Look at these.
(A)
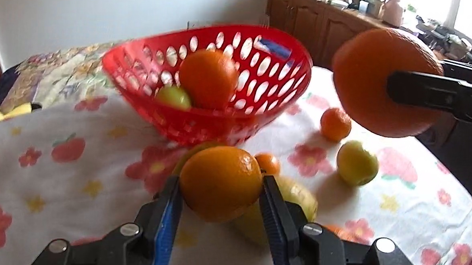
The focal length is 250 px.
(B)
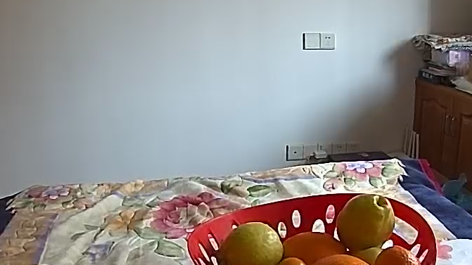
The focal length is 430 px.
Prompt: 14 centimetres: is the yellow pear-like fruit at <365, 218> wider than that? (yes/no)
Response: no

